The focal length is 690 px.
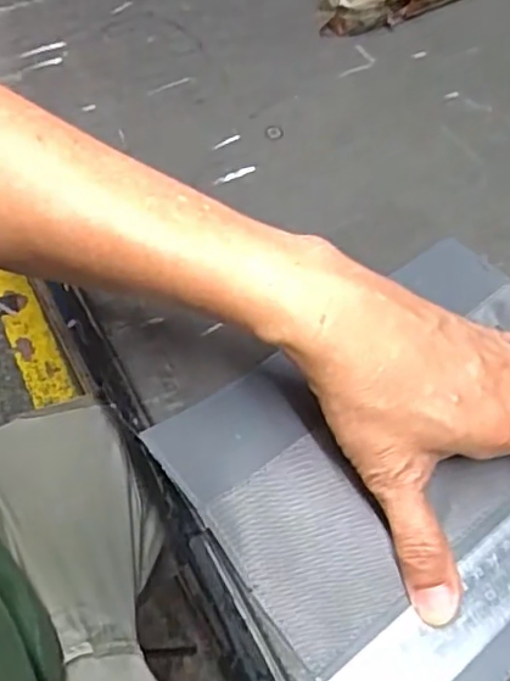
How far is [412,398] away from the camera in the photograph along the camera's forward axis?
274 mm

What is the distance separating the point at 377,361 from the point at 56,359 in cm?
117.9

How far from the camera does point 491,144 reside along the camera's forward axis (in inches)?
18.08

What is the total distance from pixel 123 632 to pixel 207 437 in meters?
0.227

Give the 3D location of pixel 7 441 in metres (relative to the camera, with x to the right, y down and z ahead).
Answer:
(-0.203, 0.083, 0.570)

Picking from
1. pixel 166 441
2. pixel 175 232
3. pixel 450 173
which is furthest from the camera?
pixel 450 173

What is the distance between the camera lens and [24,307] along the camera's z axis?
1414mm

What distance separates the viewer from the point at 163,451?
1.058ft

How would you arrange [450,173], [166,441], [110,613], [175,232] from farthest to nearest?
[110,613]
[450,173]
[166,441]
[175,232]

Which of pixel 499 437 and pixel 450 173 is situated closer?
pixel 499 437

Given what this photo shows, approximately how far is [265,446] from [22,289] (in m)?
1.194

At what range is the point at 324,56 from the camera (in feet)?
1.677

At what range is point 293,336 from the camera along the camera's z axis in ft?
0.869

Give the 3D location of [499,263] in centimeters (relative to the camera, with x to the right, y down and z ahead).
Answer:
(14.2, -4.5, 40.2)

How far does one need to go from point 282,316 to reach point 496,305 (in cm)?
17.1

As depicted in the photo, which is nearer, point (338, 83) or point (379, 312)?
point (379, 312)

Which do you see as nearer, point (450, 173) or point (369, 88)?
point (450, 173)

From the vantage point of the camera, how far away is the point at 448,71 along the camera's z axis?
500 millimetres

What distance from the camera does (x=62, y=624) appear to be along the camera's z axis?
0.461 m

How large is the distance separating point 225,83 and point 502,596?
36.5 cm

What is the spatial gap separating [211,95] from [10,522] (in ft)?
1.107

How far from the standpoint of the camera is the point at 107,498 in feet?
1.845

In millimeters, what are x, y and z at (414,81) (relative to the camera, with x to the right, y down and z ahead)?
(116, -189, 499)
